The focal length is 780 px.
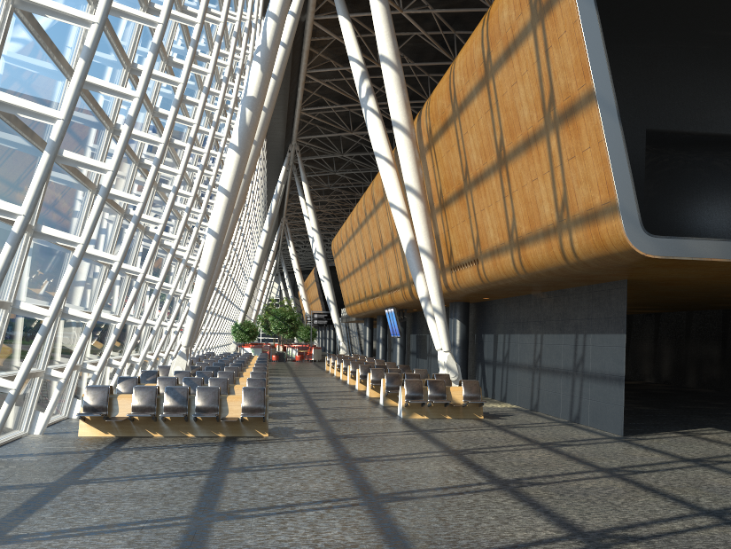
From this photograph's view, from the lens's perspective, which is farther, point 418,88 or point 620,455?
point 418,88

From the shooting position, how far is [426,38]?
4260 cm

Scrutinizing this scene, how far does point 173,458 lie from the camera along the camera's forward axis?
1121 cm

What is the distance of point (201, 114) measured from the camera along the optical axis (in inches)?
674

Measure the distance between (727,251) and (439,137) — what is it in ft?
31.7

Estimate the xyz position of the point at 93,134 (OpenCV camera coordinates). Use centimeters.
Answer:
(-449, -228, 1339)

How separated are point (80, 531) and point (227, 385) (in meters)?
9.92

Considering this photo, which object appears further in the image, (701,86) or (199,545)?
(701,86)

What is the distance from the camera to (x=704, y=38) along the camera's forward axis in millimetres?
17292

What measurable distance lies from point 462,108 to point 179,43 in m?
6.51

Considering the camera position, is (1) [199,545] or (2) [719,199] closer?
(1) [199,545]

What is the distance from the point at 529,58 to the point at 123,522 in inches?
384

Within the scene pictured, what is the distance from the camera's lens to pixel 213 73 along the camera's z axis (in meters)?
17.2

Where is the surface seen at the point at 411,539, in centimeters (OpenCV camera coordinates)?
(41, 239, 685)

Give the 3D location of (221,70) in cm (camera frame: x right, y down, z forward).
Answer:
(-450, -632, 2544)

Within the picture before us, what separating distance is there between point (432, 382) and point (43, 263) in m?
8.83

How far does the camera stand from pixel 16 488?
29.4 feet

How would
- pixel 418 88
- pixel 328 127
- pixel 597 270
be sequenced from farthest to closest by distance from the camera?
pixel 328 127 > pixel 418 88 > pixel 597 270

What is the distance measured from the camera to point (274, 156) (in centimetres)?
5504

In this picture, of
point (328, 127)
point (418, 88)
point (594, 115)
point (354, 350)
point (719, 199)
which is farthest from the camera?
point (354, 350)

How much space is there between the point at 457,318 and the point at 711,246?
14628 mm

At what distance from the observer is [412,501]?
27.9ft

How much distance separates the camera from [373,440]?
1359cm
